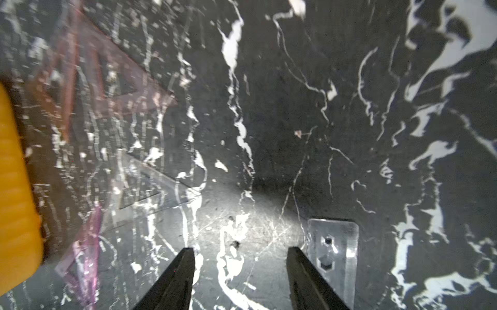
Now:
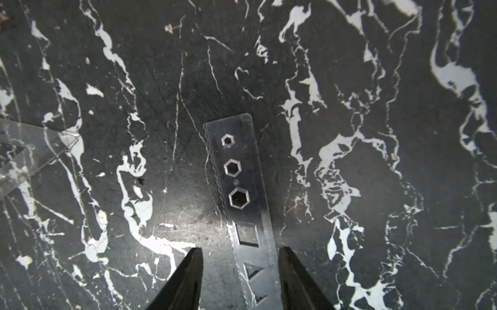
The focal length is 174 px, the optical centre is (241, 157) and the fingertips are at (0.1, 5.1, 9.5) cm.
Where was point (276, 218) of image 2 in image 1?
out of view
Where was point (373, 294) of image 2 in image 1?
out of view
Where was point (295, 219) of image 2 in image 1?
out of view
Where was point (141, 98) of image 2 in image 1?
[257, 181]
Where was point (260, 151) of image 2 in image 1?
[358, 259]
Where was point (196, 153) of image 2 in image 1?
[293, 239]
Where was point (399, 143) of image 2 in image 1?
out of view
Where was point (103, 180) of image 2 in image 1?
[208, 233]
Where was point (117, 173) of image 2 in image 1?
[221, 232]
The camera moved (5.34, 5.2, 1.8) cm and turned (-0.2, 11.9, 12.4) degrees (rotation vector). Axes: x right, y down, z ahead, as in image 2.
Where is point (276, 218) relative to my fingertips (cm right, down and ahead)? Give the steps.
Match in image 1: out of view, so can't triangulate
Depth ~ 12.5 cm
Right of the camera ~ 2.6 cm
Down from the camera ~ 4.1 cm
Offset = (right, down, depth) - fingertips = (2.6, 4.1, 12.5) - (0.1, 5.1, 9.5) = (2.5, -1.0, 3.0) cm
If I closed now, would that point be between the fingertips? no
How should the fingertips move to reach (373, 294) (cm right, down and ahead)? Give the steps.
Match in image 1: out of view, so can't triangulate
Depth ~ 13.4 cm
Right of the camera ~ 10.2 cm
Down from the camera ~ 9.9 cm
Offset = (right, down, depth) - fingertips = (10.2, 9.9, 13.4) - (0.1, 5.1, 9.5) = (10.1, 4.8, 3.9) cm
If I closed now, would that point be between the fingertips? no
